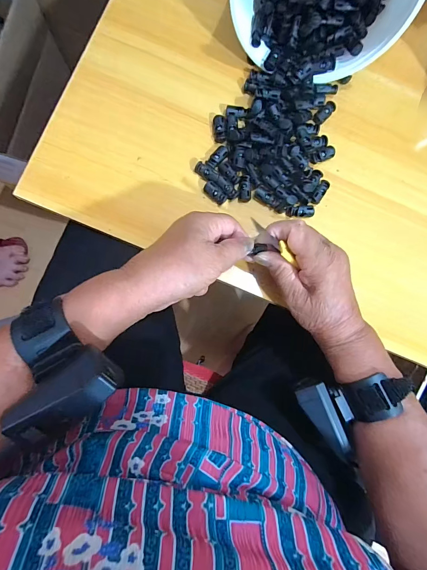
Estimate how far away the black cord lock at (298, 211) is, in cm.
33.6
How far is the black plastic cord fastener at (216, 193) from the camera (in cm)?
33.2
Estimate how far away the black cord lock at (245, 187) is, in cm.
33.3
